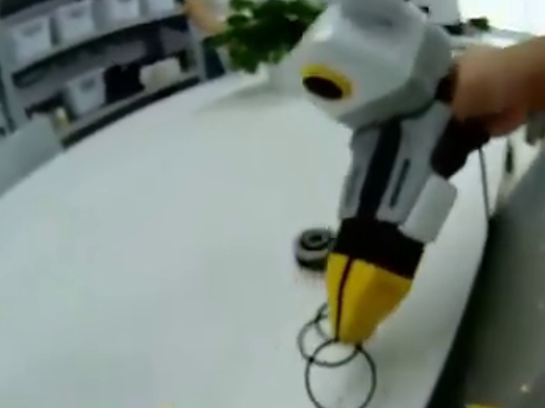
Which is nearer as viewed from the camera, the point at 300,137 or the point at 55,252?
the point at 55,252

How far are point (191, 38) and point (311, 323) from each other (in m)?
3.25

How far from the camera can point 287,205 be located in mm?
378

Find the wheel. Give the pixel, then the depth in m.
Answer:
(314, 249), 0.275 m

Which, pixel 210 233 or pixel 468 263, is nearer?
pixel 468 263

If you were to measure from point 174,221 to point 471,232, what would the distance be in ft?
1.09

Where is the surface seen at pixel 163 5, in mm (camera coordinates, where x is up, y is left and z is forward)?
(1473, 827, 2053)

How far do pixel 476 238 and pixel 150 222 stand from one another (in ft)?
1.23

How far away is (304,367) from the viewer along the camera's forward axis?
20.0 cm

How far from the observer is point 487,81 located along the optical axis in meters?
0.15

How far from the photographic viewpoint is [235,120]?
73.8 centimetres

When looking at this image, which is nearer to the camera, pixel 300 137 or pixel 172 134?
pixel 300 137

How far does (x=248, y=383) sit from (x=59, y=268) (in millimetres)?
320

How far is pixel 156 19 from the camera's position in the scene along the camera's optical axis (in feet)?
6.99

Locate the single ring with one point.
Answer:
(339, 380)

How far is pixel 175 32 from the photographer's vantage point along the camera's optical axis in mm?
2754

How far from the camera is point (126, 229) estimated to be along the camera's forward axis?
0.41 m

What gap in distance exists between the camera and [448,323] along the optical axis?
203 millimetres

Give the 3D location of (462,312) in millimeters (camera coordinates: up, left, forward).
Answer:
(-77, -140, 209)
